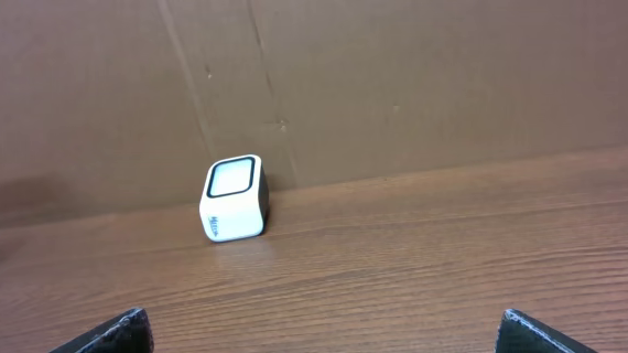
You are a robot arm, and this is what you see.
Operator: Is the scanner at pixel <235, 196> within a radius of 90 cm around the gripper fingertips? Return a boolean.
Robot: true
